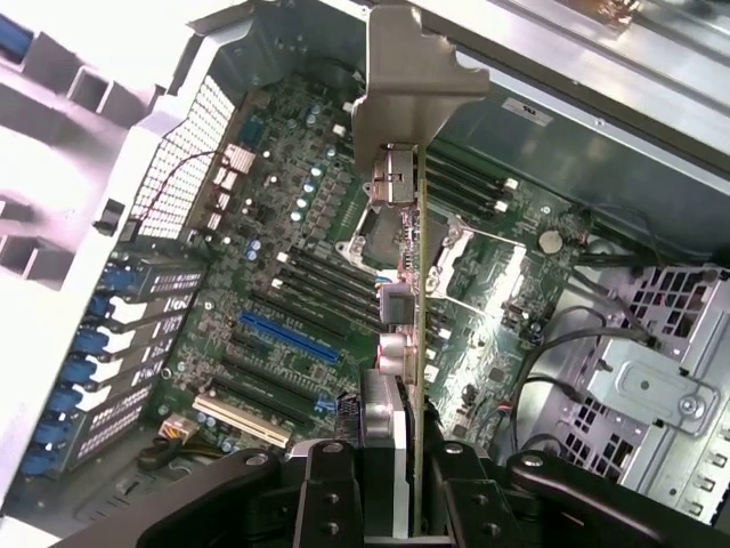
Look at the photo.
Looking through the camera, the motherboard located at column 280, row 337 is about 0.378 m away.
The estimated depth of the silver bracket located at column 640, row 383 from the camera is 0.306 m.
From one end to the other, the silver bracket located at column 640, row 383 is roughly 0.082 m.
